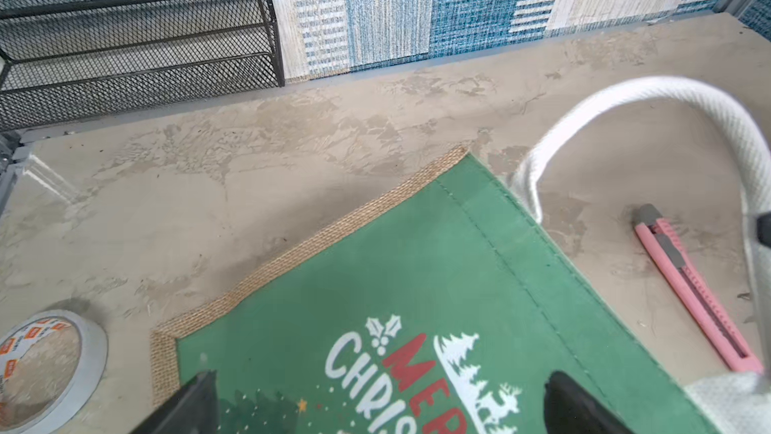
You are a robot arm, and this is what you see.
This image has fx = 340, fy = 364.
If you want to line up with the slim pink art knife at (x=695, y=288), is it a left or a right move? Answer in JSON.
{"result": "right"}
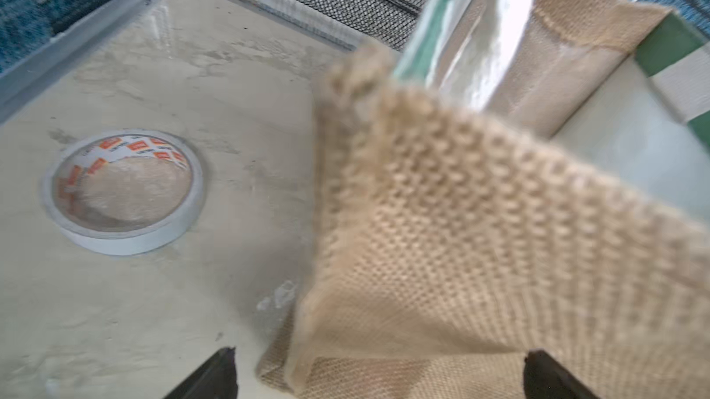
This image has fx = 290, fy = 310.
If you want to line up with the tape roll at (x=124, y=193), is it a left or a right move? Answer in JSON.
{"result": "left"}
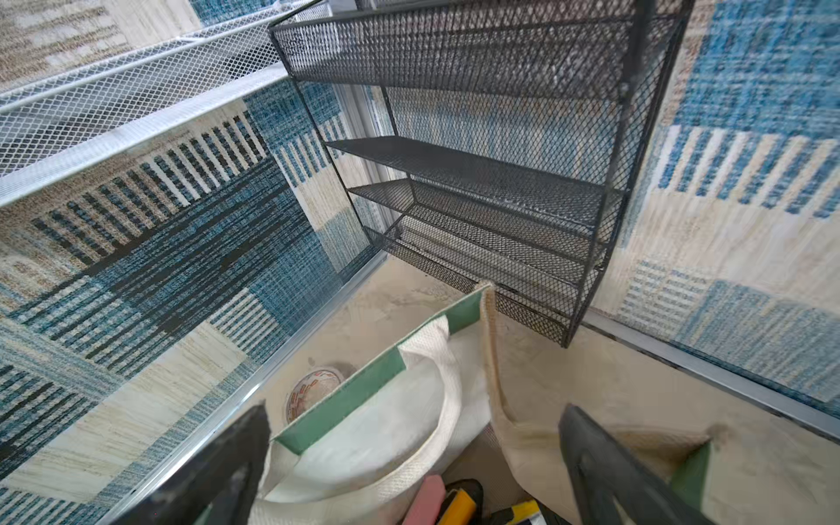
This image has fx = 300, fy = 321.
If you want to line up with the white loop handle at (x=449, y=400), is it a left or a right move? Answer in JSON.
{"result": "right"}
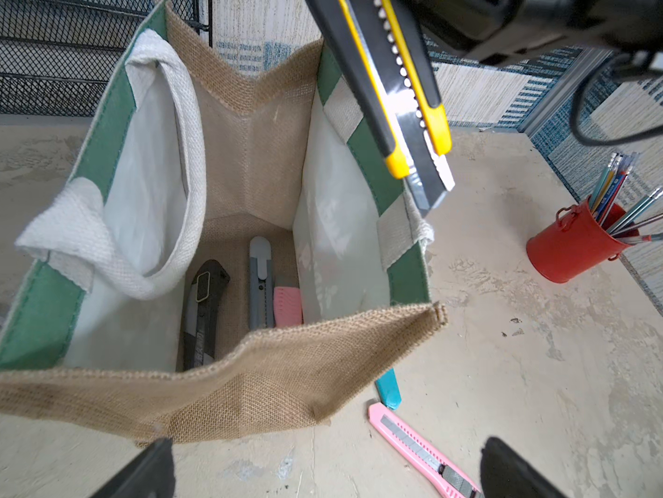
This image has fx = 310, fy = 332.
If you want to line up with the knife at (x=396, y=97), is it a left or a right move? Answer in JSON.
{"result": "right"}
